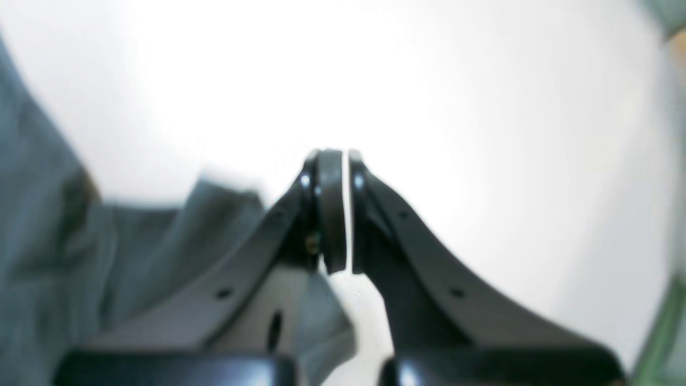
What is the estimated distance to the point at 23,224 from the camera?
0.469 feet

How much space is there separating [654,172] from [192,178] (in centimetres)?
40.4

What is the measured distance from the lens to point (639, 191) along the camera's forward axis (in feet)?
0.89

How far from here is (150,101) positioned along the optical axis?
0.550 ft

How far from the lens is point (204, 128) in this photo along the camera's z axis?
0.571 feet

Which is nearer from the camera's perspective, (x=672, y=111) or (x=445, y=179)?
(x=445, y=179)

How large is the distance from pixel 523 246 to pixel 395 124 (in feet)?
0.46

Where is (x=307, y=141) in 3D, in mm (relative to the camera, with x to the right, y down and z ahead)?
(-23, -34, 191)

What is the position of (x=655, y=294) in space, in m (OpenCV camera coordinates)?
(0.285, 0.092, 0.263)

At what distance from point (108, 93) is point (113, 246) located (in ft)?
0.28

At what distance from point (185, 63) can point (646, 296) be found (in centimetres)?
41.4

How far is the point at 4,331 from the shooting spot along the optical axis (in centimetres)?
14.0

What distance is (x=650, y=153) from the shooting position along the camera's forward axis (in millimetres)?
282

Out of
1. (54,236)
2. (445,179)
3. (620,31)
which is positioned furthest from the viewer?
(620,31)

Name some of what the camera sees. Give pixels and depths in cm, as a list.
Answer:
- white table [482, 108]: 23.3 cm

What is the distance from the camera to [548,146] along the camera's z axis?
248mm

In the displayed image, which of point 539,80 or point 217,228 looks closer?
point 217,228

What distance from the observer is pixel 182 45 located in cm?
17.7
